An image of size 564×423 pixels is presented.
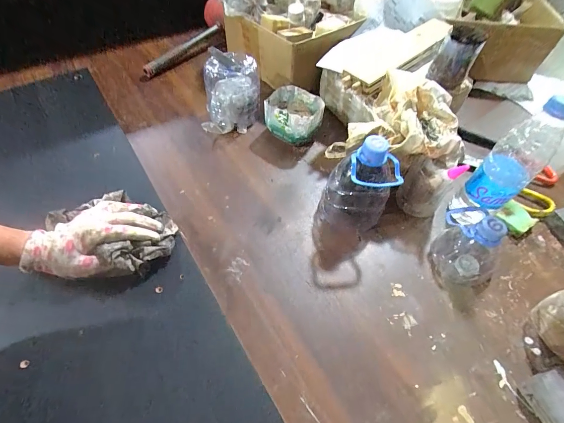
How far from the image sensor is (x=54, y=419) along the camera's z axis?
32.2 cm

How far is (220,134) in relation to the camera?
577 mm

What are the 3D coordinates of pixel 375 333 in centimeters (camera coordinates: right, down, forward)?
(11.7, 15.2, 38.5)

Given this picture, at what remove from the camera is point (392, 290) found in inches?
16.51

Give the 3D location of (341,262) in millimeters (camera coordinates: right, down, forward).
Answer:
(86, 73, 442)

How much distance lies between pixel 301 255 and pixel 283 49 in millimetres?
375

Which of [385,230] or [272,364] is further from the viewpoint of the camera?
[385,230]

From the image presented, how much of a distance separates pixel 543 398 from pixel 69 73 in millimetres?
936

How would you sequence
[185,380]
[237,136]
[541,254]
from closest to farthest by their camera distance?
[185,380] < [541,254] < [237,136]

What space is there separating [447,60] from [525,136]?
0.180 m

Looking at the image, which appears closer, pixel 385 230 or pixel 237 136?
pixel 385 230

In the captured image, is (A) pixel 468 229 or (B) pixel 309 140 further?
(B) pixel 309 140

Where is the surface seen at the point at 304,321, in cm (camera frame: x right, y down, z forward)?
(2.8, 14.0, 39.2)

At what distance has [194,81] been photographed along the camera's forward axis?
652mm

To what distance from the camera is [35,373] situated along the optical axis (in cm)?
34.4

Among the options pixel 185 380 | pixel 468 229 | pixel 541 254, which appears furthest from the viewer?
pixel 541 254

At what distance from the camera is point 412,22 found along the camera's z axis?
1.903 ft

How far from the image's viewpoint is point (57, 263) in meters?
0.368

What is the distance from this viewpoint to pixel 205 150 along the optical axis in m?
0.564

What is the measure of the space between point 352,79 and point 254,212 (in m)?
0.254

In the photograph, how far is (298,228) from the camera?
0.470m

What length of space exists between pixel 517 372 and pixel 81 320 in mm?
525

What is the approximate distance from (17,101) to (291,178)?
572mm
